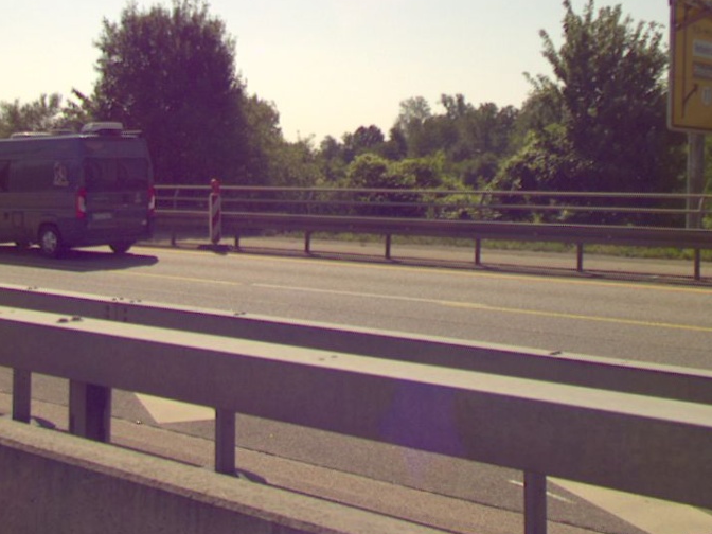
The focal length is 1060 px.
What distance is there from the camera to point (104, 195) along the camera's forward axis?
19.8 m

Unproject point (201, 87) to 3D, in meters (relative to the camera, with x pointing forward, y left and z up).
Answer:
(29.69, 4.45, 4.98)

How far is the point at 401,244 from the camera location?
2475 centimetres

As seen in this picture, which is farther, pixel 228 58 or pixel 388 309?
pixel 228 58

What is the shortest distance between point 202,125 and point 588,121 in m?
11.1

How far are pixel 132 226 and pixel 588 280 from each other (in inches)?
325

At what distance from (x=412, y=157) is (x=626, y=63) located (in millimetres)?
7158

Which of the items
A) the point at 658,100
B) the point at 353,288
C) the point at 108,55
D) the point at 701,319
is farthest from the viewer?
the point at 108,55

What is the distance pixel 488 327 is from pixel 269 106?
18413 mm

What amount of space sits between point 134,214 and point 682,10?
11.2m

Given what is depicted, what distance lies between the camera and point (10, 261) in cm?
2112

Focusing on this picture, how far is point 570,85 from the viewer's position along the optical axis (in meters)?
27.1

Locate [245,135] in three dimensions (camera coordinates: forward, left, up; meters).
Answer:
(30.03, 3.20, 3.67)

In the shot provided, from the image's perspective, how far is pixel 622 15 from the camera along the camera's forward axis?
25.5 metres

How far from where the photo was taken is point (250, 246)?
967 inches

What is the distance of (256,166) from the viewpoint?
1192 inches

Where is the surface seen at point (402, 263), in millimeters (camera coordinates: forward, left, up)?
(20432, -849, 86)

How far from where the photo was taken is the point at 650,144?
81.5 ft

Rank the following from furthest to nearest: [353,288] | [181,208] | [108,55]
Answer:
[108,55]
[181,208]
[353,288]

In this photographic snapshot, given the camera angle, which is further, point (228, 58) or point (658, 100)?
point (228, 58)

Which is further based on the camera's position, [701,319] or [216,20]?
[216,20]

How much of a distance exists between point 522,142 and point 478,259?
863cm

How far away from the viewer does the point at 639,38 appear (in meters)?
25.8
